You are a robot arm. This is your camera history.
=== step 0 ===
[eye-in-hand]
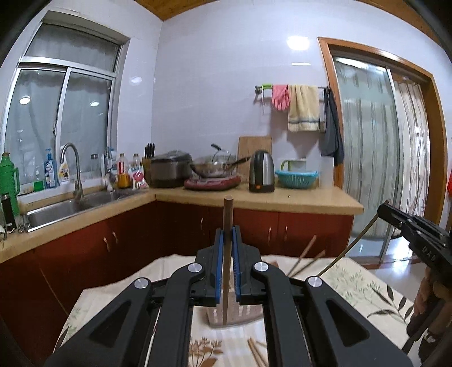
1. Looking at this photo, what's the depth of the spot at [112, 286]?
Maybe 44.1 centimeters.
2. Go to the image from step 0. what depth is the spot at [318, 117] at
About 102.6 centimeters from the camera.
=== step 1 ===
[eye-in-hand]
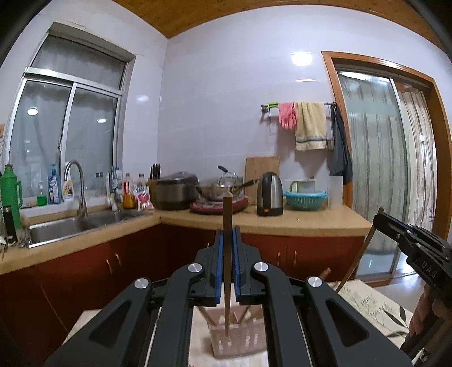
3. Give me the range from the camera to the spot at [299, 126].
106.7 centimeters, roughly.
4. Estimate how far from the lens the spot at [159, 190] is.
Maybe 110.3 centimeters.
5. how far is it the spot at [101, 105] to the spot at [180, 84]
My estimate is 83.5 centimeters.
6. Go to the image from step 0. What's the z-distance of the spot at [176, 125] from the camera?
Around 150.2 centimeters.
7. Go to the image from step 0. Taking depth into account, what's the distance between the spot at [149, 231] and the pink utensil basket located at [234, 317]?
I'd say 79.3 centimeters.
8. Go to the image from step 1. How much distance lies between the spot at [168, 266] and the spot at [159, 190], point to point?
Close to 51.3 centimeters.
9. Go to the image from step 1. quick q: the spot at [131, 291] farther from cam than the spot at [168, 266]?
no
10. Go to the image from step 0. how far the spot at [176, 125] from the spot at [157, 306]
About 164.5 centimeters.
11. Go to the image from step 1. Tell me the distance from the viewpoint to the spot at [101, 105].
The depth is 116.9 centimeters.
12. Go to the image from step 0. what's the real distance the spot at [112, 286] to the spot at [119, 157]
Somewhere around 103.0 centimeters.
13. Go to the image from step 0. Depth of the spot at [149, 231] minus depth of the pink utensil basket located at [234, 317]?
By about 62.3 centimeters.
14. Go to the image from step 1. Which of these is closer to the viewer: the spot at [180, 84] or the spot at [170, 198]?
the spot at [170, 198]
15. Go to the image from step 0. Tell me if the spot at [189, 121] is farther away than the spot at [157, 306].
yes
